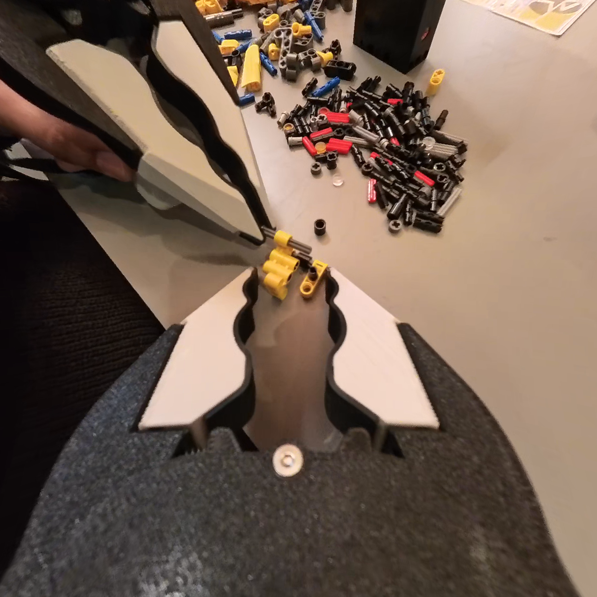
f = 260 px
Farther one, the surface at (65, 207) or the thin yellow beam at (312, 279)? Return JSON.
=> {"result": "surface at (65, 207)"}
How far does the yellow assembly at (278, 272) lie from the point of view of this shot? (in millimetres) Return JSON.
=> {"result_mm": 142}
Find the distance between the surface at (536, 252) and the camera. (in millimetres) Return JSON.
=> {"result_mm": 150}
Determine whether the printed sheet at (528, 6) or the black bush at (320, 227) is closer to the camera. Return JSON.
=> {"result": "black bush"}
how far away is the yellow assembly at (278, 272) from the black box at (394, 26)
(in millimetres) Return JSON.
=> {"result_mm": 197}
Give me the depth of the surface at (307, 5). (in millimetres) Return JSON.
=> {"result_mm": 219}
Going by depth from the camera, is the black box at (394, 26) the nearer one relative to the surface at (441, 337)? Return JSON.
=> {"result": false}
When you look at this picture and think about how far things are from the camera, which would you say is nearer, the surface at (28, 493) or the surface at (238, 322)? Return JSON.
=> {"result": "surface at (238, 322)"}
